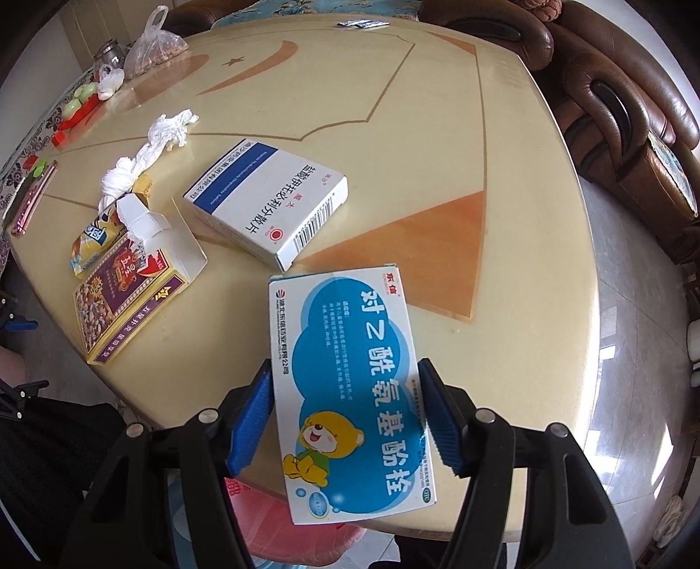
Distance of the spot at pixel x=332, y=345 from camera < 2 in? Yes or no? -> no
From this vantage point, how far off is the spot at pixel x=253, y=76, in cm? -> 23.0 cm
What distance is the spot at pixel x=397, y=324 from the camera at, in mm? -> 110 mm
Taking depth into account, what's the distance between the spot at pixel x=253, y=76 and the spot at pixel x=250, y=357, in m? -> 0.319 m
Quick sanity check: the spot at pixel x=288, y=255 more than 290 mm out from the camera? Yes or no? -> no
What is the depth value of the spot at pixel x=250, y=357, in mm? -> 128 mm
